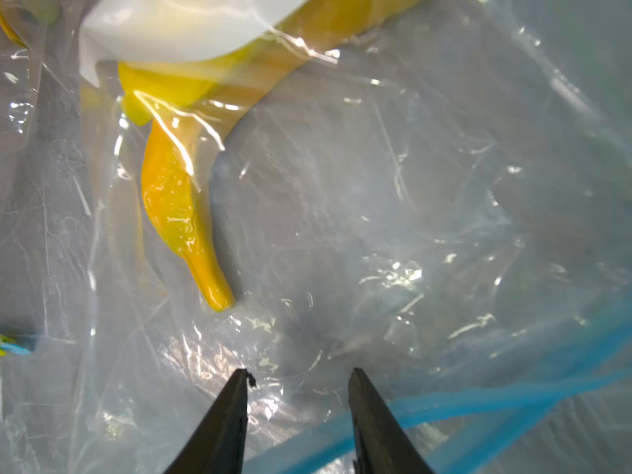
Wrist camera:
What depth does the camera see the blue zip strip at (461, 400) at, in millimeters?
114 millimeters
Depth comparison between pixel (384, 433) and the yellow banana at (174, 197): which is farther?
The yellow banana at (174, 197)
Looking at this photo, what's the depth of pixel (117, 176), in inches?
5.7 inches
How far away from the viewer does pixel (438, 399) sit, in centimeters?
11.5 centimeters
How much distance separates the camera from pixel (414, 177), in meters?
0.124 meters
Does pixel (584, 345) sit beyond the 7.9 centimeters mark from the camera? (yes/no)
Yes
